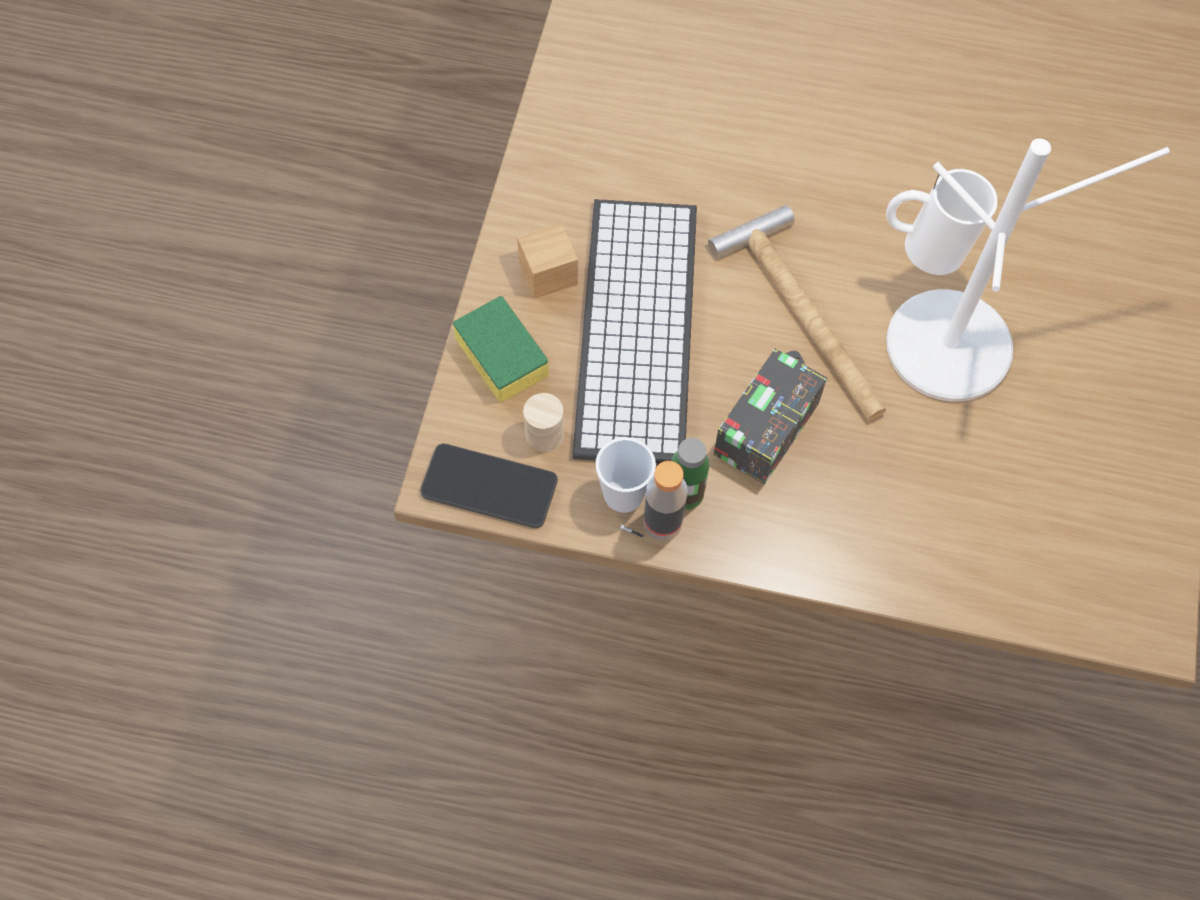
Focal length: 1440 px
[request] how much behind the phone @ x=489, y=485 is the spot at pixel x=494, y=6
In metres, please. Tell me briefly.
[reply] It's 1.40 m deeper.
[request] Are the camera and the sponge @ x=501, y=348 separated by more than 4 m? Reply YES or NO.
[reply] NO
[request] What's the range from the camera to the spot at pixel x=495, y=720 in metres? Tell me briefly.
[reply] It's 2.39 m away.
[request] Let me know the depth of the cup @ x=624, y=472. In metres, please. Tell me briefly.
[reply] It's 1.65 m away.
